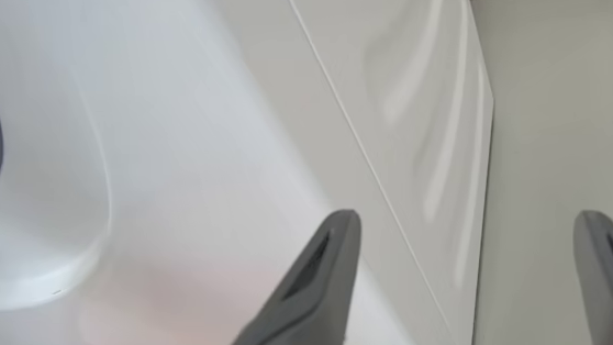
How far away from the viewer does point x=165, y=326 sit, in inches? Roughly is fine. 16 in
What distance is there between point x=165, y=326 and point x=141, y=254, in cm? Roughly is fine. 9 cm
